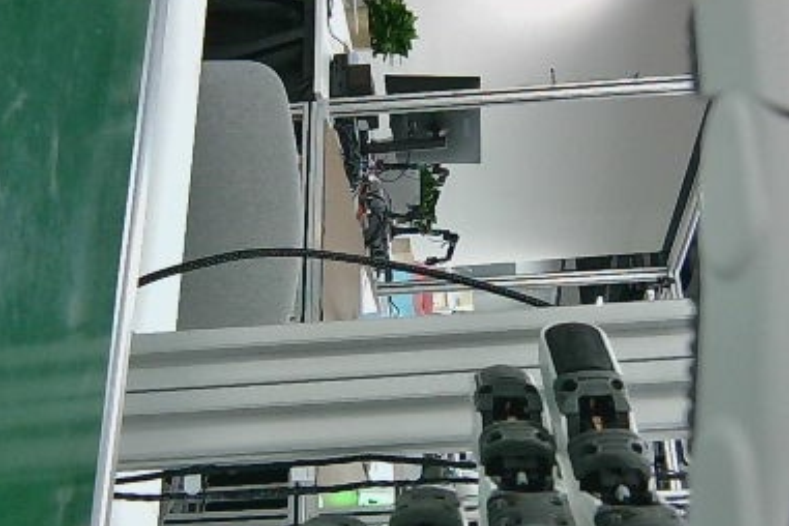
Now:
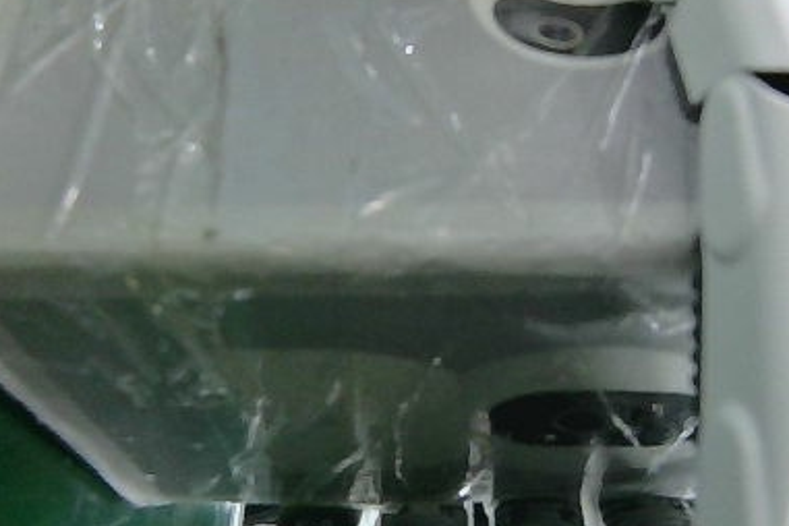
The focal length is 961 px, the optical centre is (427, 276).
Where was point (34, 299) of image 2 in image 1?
out of view
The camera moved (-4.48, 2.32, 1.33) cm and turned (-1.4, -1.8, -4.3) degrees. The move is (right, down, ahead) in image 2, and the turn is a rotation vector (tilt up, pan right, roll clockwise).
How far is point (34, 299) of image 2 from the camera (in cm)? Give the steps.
Same point in image 1: out of view, so can't triangulate
Depth by eye ≈ 9.2 cm
